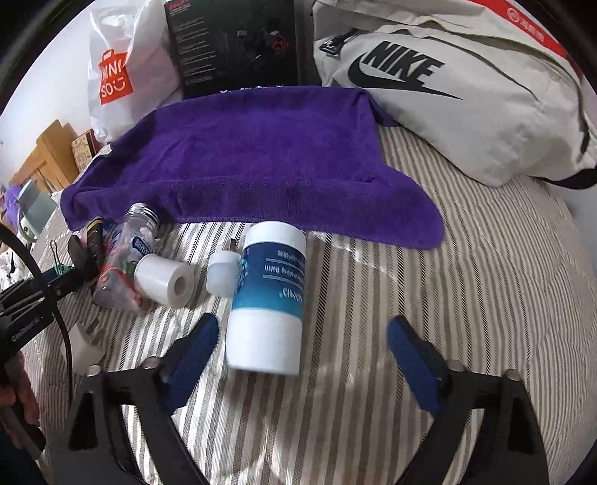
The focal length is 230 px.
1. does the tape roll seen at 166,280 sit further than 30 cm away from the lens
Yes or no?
No.
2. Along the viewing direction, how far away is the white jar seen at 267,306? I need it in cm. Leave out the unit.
9.6
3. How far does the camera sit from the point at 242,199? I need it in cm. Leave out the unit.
14.3
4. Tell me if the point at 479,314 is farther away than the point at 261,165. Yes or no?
No.
